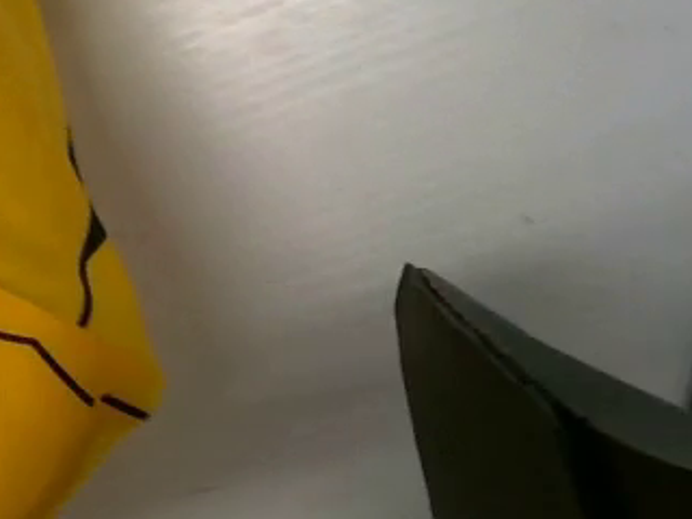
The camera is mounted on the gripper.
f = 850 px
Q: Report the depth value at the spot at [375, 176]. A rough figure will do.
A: 0.24 meters
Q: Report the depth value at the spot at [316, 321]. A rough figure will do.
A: 0.25 meters
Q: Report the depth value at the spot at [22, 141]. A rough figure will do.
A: 0.17 meters
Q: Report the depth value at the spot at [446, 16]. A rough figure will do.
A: 0.23 meters
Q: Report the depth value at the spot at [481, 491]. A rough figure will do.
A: 0.11 meters
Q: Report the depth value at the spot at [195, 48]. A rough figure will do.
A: 0.23 meters
